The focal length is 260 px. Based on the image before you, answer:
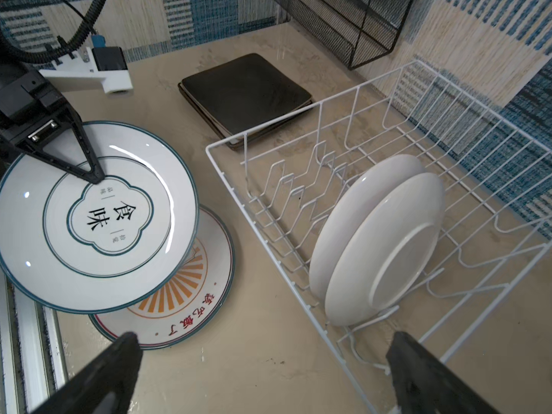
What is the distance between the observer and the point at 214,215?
1.287 feet

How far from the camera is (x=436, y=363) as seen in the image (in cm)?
7.8

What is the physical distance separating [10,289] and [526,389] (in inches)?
27.23

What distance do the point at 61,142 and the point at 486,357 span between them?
58.2 cm

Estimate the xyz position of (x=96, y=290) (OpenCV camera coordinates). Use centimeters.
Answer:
(-19.4, 8.4, 26.9)

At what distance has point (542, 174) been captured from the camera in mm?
464

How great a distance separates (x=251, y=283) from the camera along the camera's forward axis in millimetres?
373

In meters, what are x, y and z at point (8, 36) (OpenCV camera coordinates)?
(-0.560, -0.333, 0.508)

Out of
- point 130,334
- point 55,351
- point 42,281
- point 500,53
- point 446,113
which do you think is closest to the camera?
point 130,334

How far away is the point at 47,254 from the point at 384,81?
0.71m

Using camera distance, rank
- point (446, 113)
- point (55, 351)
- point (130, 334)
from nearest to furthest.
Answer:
point (130, 334), point (55, 351), point (446, 113)

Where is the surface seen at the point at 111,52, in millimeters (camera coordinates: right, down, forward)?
(-190, -166, 284)

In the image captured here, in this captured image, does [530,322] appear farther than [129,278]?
Yes

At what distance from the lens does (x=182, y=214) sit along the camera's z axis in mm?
307

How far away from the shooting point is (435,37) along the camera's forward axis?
1.690 feet

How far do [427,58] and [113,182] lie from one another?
24.37 inches

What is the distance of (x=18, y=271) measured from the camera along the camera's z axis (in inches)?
9.69

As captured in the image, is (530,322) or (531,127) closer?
(530,322)

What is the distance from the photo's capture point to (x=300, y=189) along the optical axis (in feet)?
1.49

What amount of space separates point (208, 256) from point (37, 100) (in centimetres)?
25.2

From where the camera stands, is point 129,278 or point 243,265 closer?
point 129,278

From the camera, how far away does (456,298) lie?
395 millimetres

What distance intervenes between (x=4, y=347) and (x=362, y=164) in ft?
1.93
